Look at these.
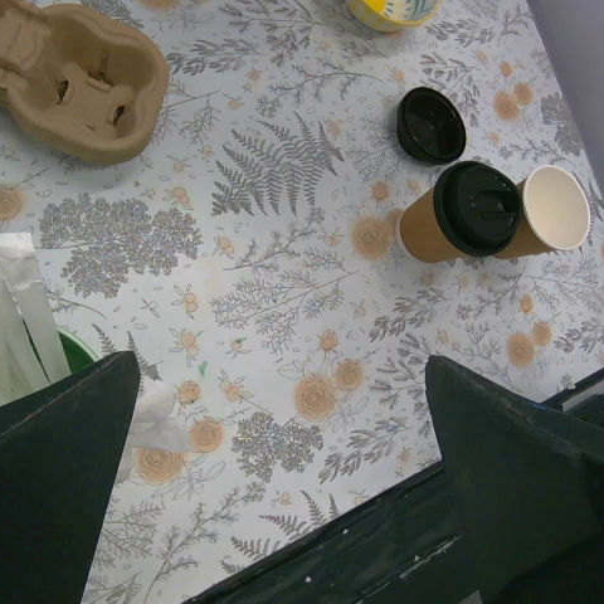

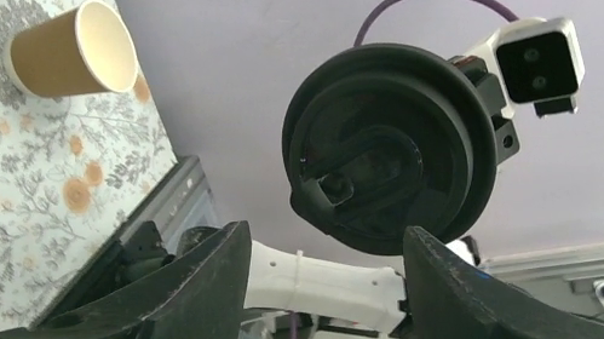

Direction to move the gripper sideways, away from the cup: right.
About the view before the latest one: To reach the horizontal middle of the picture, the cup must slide left.
